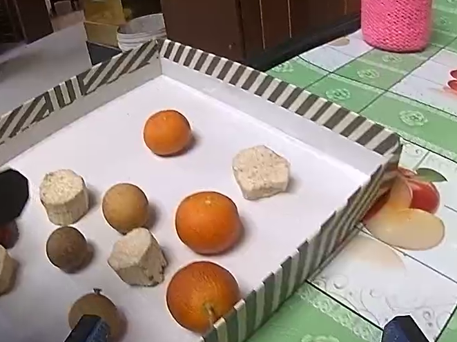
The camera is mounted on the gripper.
Trimming one side off the image so that the tray at column 81, row 126 stays in, which side goes, the left or right? right
If this photo were printed as a transparency, would the tray at column 81, row 126 appear on the left or right when viewed face-up? left
